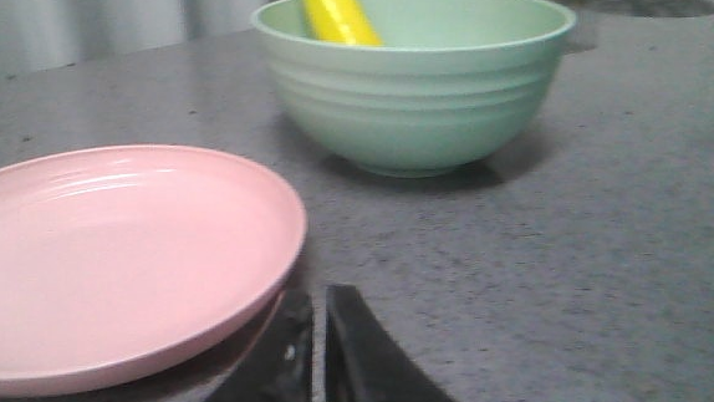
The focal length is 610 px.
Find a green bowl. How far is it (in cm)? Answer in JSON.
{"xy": [422, 105], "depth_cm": 32.0}
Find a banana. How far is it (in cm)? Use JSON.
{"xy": [333, 11], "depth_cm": 42.6}
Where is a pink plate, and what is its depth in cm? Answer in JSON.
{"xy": [80, 270], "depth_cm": 30.1}
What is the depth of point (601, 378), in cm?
23.8
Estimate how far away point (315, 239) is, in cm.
33.4
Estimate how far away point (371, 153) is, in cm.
35.6
